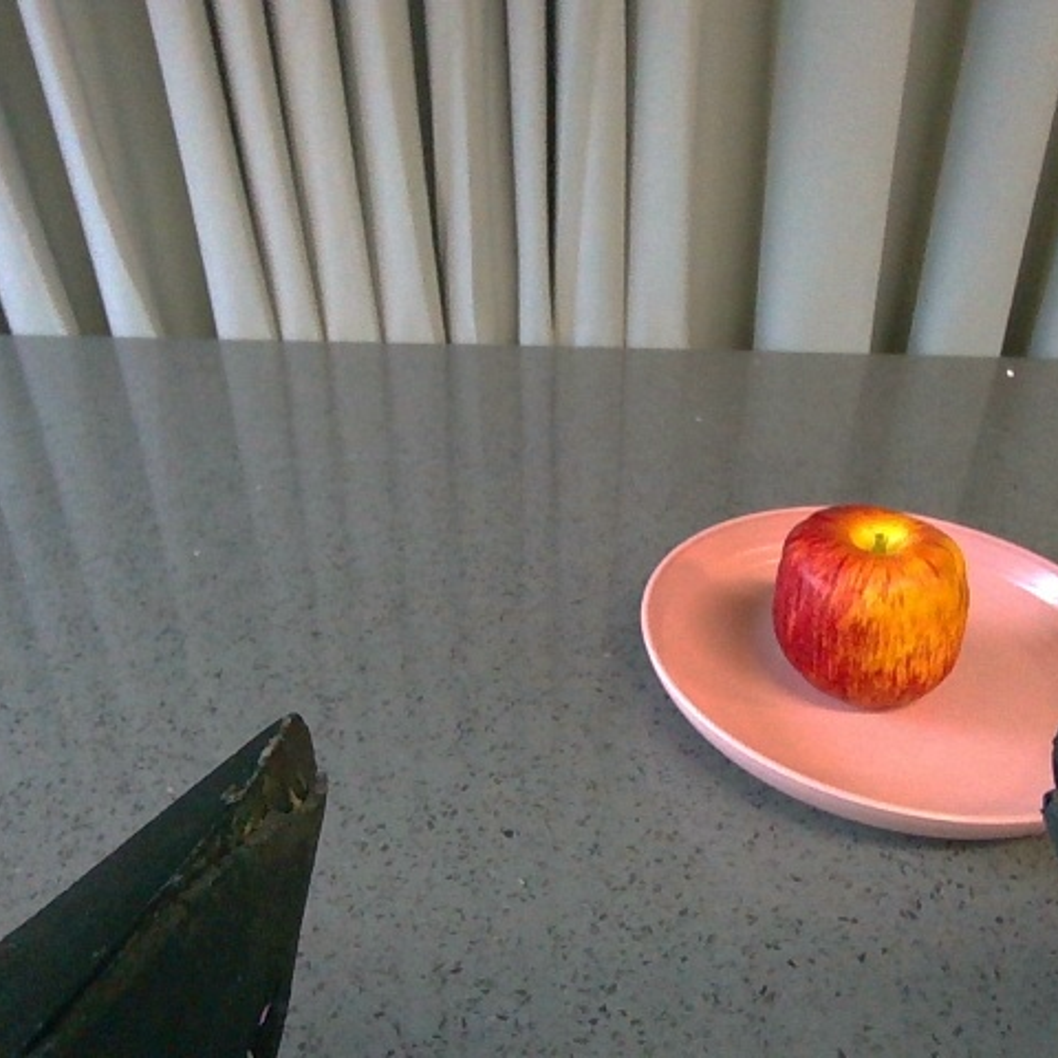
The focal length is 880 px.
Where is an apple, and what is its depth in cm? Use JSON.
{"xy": [869, 607], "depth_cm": 29.6}
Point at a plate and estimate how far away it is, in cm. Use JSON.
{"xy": [1012, 728], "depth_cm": 32.4}
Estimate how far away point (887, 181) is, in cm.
65.8
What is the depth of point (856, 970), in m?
0.241
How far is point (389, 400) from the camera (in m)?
0.618
